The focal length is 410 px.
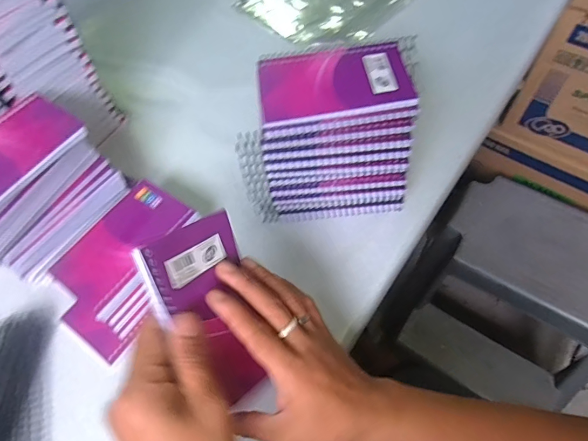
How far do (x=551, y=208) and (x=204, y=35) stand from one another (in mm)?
738

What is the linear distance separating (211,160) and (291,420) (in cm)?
31.4

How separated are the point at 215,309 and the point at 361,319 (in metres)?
0.168

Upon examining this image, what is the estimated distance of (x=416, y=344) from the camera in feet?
3.032

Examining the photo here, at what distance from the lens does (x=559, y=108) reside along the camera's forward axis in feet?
2.540

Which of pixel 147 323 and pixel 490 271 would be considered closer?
pixel 147 323

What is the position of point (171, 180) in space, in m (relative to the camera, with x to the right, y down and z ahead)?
(-0.145, -0.047, 0.482)

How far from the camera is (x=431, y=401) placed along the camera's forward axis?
30.5cm

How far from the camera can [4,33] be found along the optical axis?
365 millimetres

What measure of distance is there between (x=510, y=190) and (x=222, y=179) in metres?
0.667

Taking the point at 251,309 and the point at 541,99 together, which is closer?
the point at 251,309

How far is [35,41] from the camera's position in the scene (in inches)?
15.37

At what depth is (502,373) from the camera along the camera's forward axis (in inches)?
35.01

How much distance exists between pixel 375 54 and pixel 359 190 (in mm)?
125

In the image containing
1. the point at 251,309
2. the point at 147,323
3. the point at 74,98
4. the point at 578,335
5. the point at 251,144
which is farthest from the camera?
the point at 578,335

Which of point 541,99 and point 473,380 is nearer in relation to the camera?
point 541,99

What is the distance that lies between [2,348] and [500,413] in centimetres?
44.1

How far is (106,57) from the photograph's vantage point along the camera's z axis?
652mm

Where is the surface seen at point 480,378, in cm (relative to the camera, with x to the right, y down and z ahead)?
(40.2, 34.0, 87.8)

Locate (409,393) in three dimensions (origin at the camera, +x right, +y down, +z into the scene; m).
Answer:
(0.086, 0.129, 0.305)

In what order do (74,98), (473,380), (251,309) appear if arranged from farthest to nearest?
(473,380)
(74,98)
(251,309)

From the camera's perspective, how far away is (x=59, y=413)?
0.366 m

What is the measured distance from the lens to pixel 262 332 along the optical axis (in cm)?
27.2
